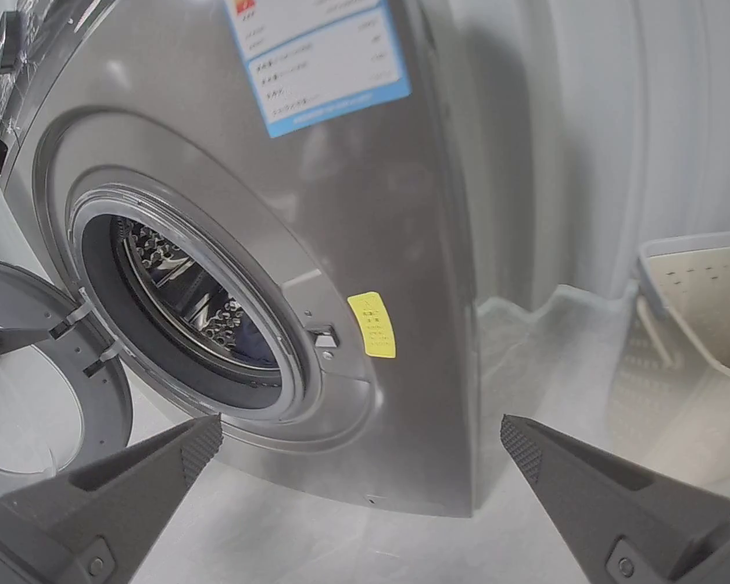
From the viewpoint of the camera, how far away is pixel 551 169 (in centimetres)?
56.4

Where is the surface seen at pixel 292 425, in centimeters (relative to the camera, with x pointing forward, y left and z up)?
(34.5, 8.6, -16.1)

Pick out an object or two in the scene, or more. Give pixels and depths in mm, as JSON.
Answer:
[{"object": "washer", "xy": [261, 171], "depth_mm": 144}, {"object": "door", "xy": [102, 414], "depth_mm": 370}]

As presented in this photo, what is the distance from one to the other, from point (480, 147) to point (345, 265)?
579mm

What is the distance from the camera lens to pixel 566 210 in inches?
25.07

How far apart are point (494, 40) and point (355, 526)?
37.58 inches

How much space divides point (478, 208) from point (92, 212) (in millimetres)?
710

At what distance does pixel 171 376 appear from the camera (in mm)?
395

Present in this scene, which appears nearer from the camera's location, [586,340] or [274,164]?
[274,164]

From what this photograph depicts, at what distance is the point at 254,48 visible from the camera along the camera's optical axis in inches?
4.05

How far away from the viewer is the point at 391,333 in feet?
0.629

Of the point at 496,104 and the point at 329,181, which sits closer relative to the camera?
the point at 329,181

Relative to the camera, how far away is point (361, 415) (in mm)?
279

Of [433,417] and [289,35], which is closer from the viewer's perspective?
[289,35]

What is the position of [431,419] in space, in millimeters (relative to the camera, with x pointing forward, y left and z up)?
(249, -57, -110)

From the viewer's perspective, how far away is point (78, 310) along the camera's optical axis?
330 mm

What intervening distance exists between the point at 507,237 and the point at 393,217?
64.4cm

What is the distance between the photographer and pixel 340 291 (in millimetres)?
183
